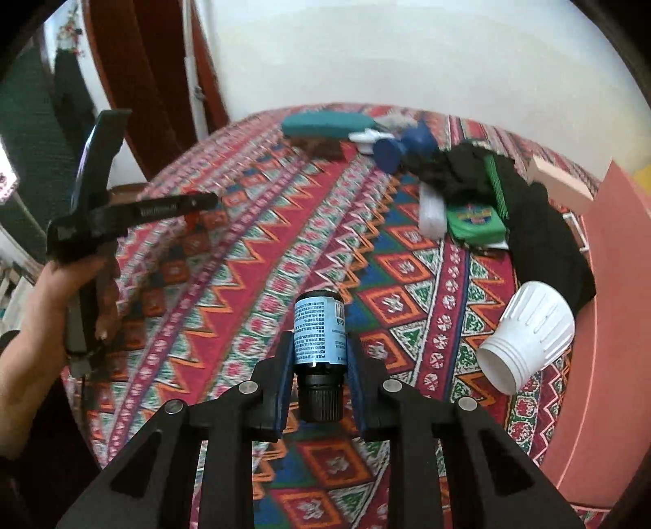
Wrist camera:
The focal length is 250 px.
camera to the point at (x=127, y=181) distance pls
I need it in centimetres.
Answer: 146.2
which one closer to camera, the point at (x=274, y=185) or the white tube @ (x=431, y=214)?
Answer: white tube @ (x=431, y=214)
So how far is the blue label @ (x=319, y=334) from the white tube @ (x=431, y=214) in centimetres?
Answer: 16.5
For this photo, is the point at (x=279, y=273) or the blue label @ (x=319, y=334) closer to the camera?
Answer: blue label @ (x=319, y=334)
